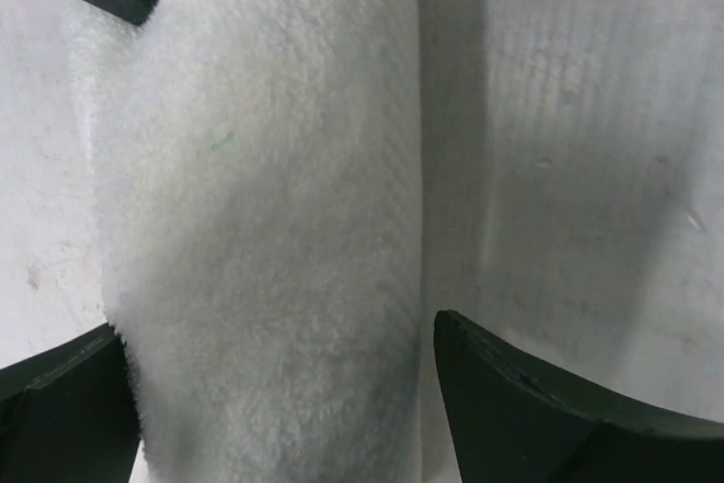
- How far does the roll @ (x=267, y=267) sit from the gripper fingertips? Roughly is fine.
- 0.04 meters.
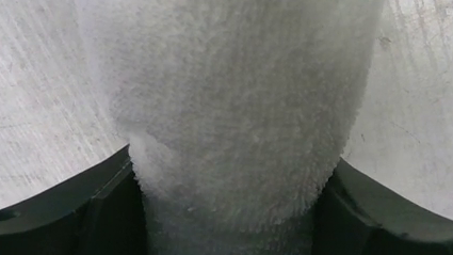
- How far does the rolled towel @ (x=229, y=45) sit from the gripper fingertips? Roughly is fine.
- 0.07 meters.
